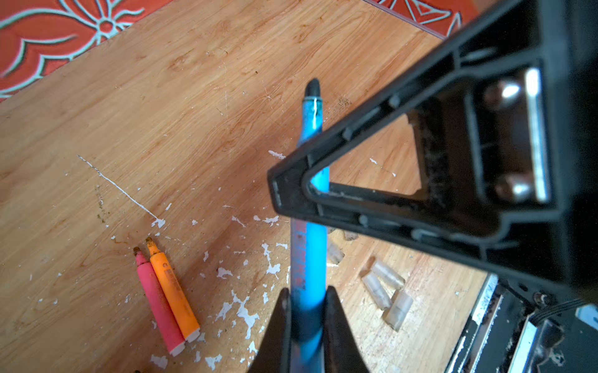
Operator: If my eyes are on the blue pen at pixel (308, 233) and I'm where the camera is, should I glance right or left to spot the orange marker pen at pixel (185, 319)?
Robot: left
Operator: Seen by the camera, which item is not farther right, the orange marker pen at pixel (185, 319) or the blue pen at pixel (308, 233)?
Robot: the orange marker pen
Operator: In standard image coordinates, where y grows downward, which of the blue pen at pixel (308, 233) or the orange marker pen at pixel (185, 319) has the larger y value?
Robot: the orange marker pen
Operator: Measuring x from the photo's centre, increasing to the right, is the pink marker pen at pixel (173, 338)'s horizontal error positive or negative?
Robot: negative
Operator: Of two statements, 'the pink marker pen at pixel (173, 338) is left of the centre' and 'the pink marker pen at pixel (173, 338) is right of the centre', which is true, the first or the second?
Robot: the first
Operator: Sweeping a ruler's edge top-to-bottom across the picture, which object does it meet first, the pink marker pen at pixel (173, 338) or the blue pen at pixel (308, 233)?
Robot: the blue pen
